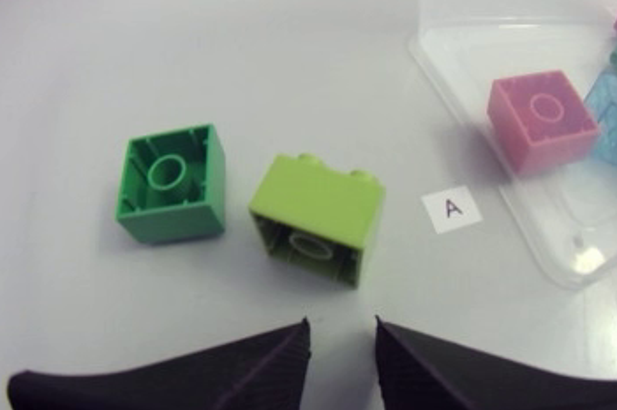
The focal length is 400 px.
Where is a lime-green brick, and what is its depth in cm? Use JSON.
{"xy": [316, 203], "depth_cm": 10.1}
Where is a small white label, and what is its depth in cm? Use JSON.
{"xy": [453, 212], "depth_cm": 13.5}
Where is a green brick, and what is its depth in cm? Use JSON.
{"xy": [171, 187], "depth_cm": 11.6}
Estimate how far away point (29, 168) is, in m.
0.146
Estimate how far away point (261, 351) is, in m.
0.073
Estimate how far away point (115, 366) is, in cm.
11.0
